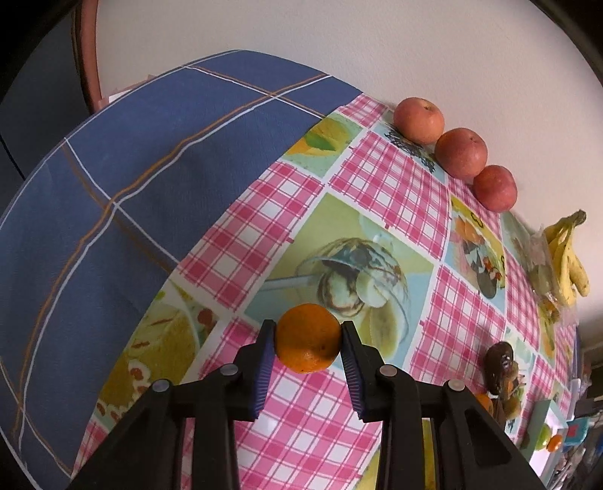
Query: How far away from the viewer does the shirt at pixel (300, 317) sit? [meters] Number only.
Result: Not in the image
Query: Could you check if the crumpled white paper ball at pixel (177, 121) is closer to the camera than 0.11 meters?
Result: Not in view
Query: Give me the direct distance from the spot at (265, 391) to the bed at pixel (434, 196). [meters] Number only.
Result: Not found
Query: Which one is closer to the lens, the pink checked cloth at pixel (381, 181) or the spot at (250, 363), in this image?
Result: spot at (250, 363)
